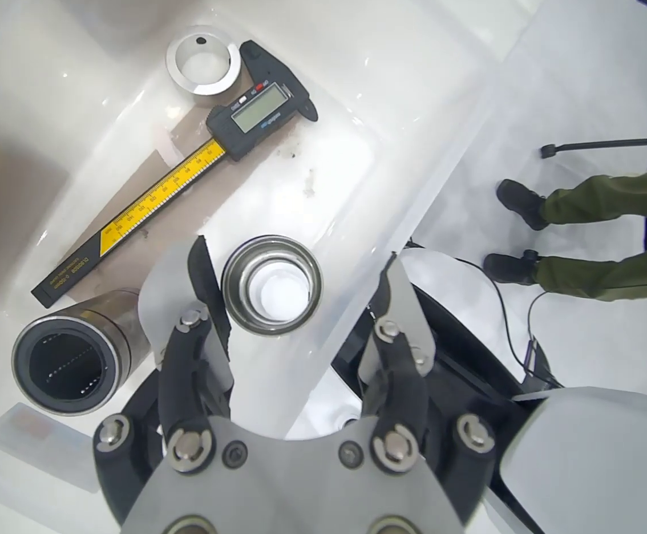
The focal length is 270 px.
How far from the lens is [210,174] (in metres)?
0.19

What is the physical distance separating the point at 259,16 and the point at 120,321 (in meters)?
0.23

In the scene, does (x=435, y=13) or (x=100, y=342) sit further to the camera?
(x=435, y=13)

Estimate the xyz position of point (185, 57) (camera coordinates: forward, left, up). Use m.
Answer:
(0.181, 0.099, 0.151)

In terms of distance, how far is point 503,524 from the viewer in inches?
13.11

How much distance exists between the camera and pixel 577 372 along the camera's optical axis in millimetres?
1280

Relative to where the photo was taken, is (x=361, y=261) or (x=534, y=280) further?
(x=534, y=280)

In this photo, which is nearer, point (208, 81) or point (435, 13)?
point (208, 81)

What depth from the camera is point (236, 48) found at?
0.18 metres

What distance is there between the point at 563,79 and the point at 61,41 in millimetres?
1817

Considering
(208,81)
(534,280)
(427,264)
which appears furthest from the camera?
(534,280)

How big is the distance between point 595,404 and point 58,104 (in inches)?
23.04

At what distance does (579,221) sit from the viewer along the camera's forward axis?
3.118 ft

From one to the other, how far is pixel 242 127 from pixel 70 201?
12.9 centimetres

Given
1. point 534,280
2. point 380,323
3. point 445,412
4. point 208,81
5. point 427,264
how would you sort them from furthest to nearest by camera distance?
point 534,280, point 427,264, point 208,81, point 380,323, point 445,412

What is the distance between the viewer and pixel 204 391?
7.4 centimetres

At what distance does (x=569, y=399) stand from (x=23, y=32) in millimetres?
641

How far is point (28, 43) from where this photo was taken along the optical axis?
0.15 metres

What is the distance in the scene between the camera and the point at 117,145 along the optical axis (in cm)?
17.4

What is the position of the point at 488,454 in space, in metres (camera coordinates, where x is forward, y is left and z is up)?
(0.070, -0.042, -0.048)

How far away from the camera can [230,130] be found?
177 mm

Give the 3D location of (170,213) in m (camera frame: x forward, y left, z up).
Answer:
(0.185, 0.109, 0.038)

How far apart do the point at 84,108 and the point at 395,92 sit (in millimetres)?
237
